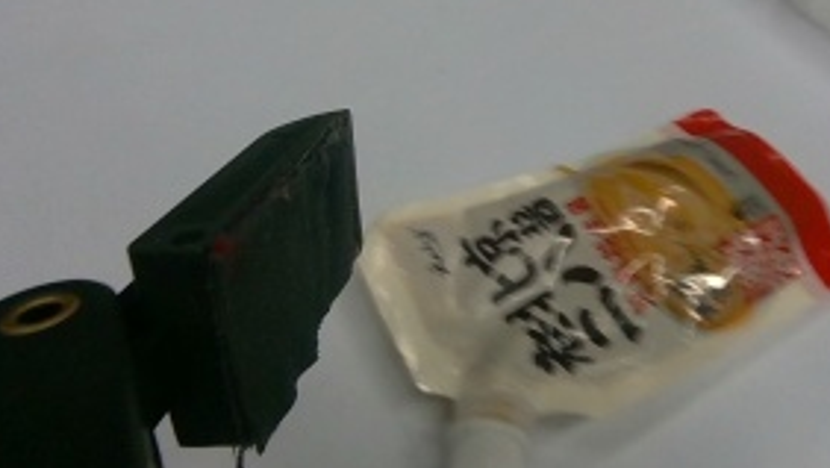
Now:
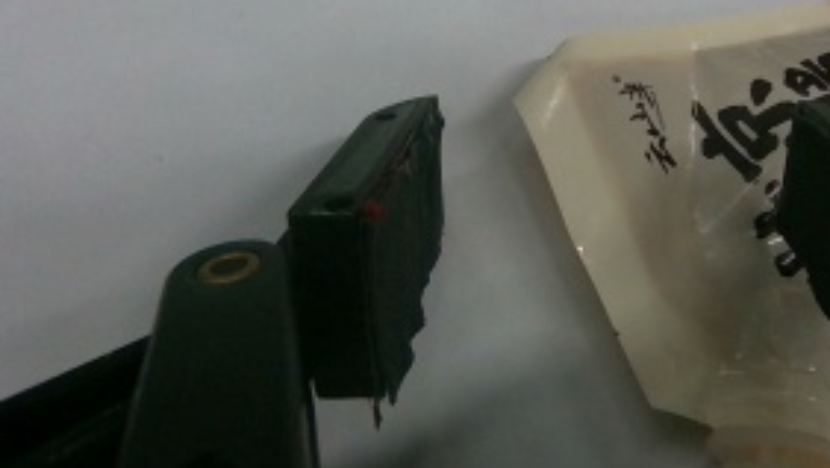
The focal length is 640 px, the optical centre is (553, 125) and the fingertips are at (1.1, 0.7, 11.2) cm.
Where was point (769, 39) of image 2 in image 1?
[504, 192]
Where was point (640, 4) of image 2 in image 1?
[432, 180]
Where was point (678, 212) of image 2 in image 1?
[447, 298]
